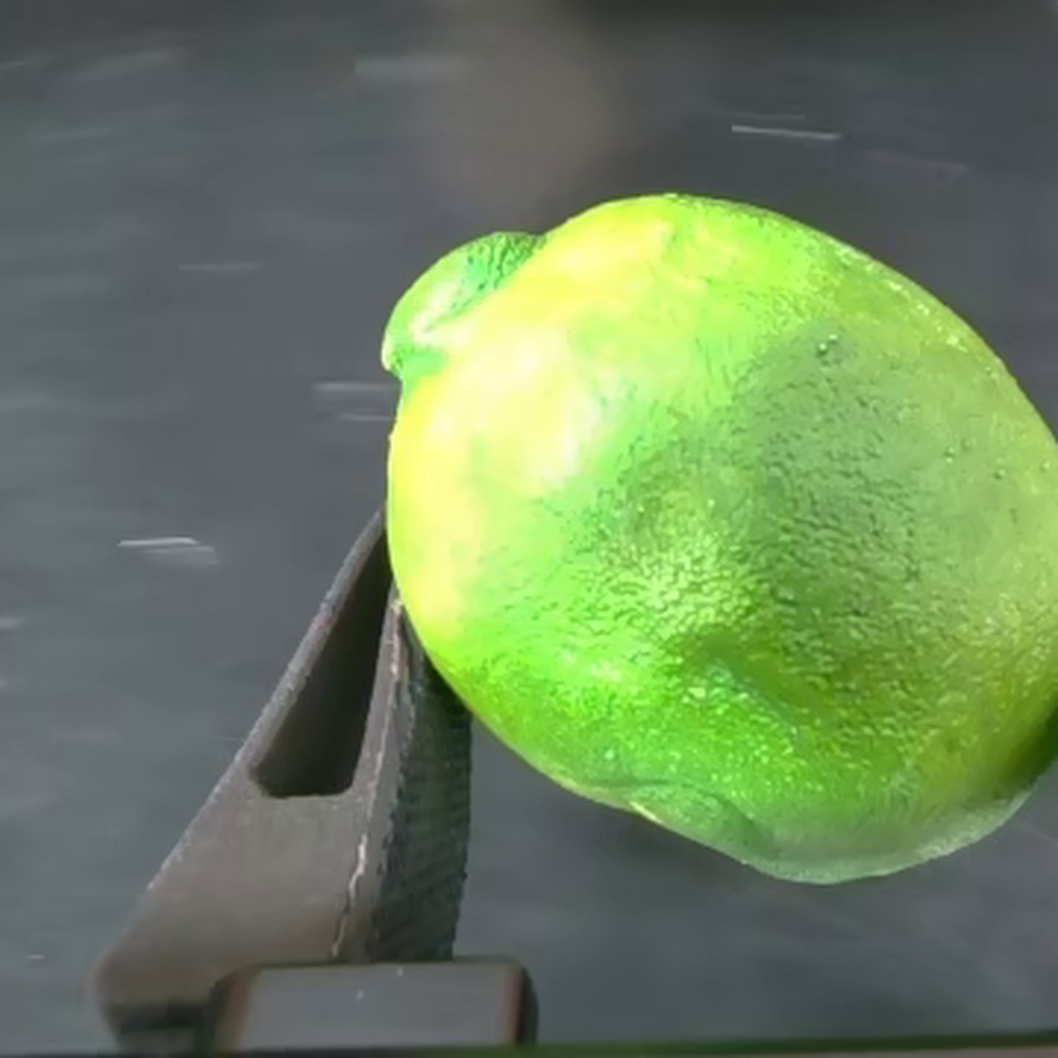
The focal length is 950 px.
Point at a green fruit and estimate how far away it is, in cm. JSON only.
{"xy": [747, 562], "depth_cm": 7.3}
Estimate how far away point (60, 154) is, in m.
0.144
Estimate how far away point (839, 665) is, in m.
0.076
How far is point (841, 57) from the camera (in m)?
0.155
